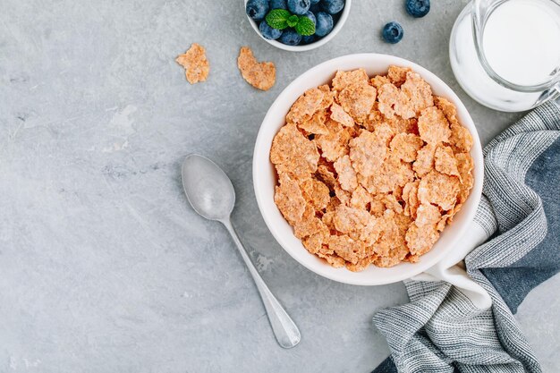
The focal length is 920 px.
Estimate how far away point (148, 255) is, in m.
0.648
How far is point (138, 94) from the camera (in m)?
0.639
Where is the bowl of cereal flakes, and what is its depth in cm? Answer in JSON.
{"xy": [368, 170], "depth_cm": 57.5}
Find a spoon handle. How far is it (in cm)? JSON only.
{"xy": [269, 300], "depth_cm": 64.1}
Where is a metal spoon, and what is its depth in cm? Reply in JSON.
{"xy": [219, 209], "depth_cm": 63.3}
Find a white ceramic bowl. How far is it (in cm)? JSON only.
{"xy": [269, 173], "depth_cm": 59.5}
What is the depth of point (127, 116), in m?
0.640
